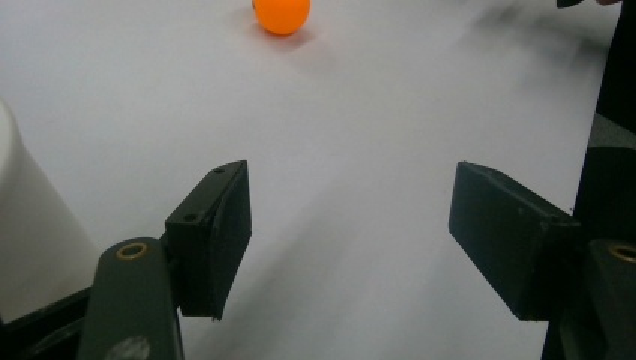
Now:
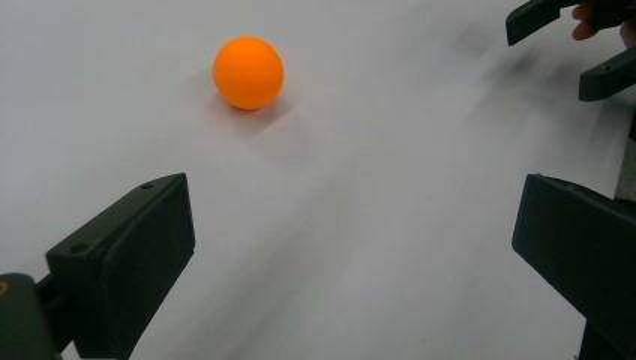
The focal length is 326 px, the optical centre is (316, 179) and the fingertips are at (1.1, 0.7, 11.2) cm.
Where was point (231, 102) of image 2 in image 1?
[269, 25]
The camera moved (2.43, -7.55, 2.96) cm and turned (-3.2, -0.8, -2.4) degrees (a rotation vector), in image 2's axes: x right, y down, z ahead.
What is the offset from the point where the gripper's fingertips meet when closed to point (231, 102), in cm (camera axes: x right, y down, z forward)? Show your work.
In image 1: (269, 25)
Lens distortion: small
Without the rotation = (269, 25) rotated by (3.2, 0.8, 2.4) degrees = (279, 1)
Shift in y = 1 - 102 = -101 px
Pixels from centre = 1 - 179 = -178 px
Depth = (focal length * move down - pixels from centre * move ahead) / shift = (326 * (-7.55) - (-178) * 2.96) / (-101) = (-2461.3 - (-526.88)) / (-101) = -1934.42 / (-101) = 19.2 cm
Right of the camera = (x - centre x) * depth / focal length = (231 - 316) * 19.2 / 326 = -5.0 cm
Down from the camera = (y - centre y) * depth / focal length = (102 - 179) * 19.2 / 326 = -4.5 cm
Offset = (right, down, depth) - fingertips = (-5.0, -4.5, 19.2) - (1.1, 0.7, 11.2) = (-6.1, -5.2, 8.0) cm
Between the fingers? no
